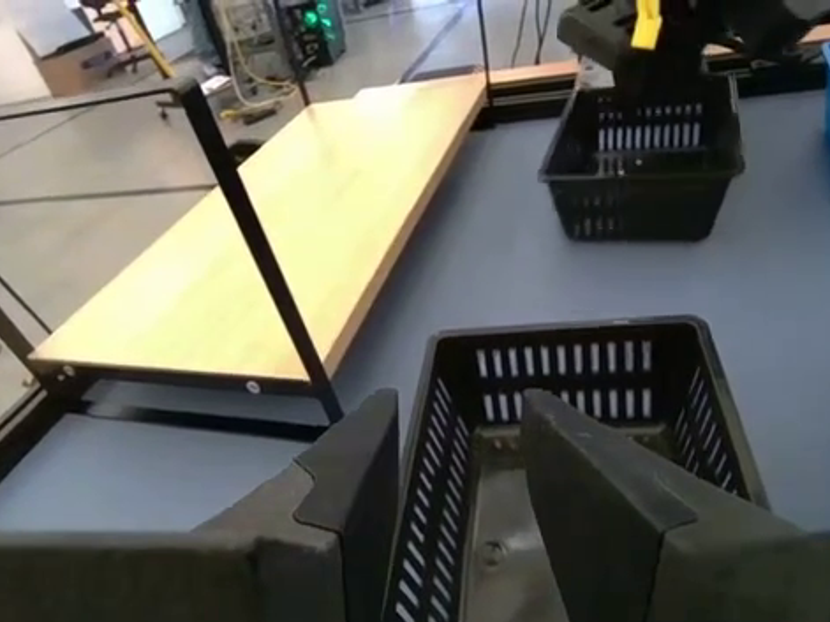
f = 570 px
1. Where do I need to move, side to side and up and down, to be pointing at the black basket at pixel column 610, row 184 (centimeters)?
11.2 to the right; 1.7 up
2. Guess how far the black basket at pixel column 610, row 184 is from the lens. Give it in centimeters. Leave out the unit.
34.3
